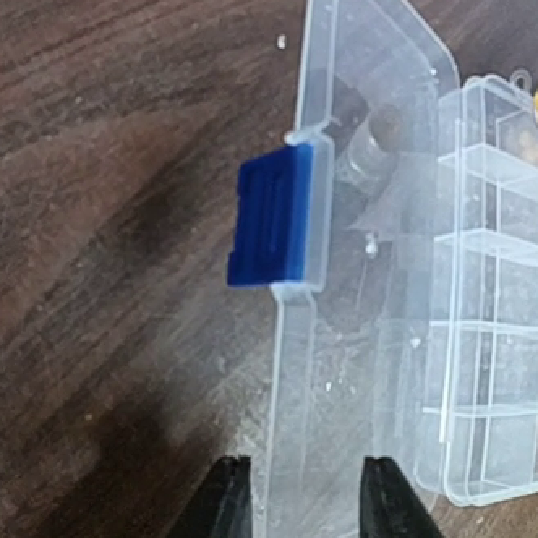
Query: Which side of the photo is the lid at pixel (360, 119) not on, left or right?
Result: Left.
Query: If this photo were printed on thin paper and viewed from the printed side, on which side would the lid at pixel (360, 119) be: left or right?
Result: Right.
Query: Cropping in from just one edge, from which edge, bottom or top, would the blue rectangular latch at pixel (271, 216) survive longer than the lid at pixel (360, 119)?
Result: Top.
